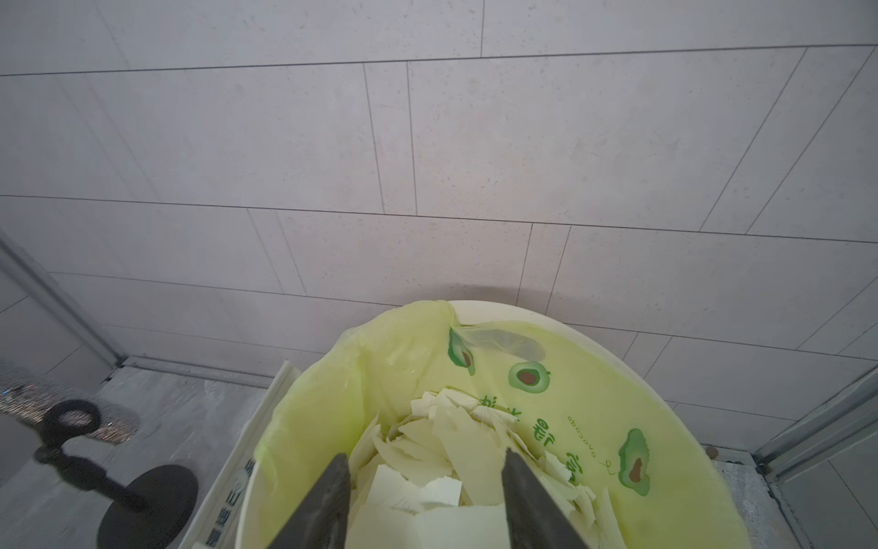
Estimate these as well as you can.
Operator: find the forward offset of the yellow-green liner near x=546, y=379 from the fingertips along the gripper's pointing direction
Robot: 154 millimetres from the fingertips.
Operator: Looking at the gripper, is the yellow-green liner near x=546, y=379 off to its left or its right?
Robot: Right, I think.
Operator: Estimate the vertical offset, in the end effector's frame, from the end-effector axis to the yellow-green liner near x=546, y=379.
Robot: Go 104 millimetres down.
